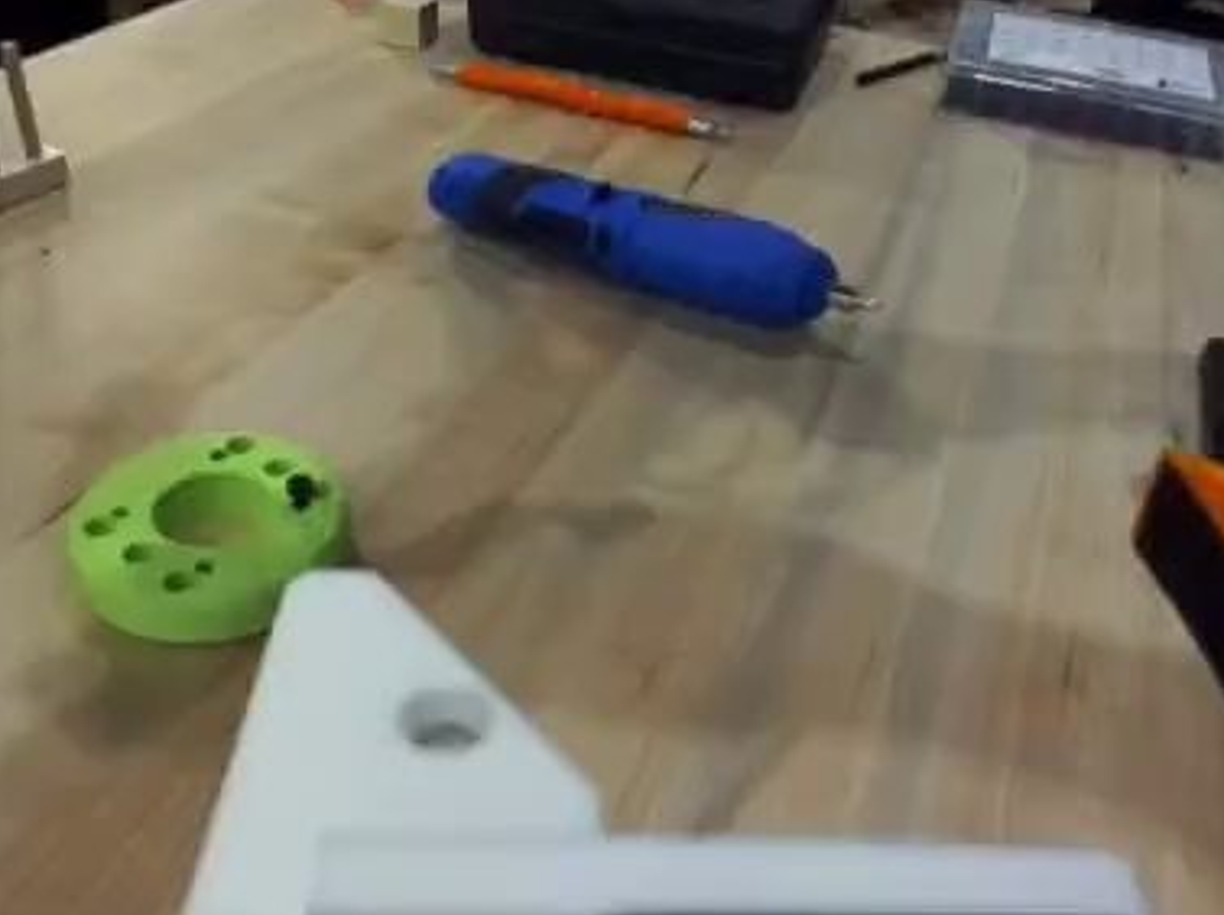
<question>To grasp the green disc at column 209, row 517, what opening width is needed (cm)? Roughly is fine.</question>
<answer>9 centimeters</answer>
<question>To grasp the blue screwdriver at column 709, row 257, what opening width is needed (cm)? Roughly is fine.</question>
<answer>4 centimeters</answer>
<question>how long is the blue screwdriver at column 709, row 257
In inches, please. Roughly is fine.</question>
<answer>9 inches</answer>
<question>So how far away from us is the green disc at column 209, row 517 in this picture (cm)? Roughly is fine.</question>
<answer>41 centimeters</answer>
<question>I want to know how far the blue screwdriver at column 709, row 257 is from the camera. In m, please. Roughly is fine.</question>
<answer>0.53 meters</answer>
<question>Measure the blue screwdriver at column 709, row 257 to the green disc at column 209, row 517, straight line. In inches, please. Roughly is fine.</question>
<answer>10 inches</answer>
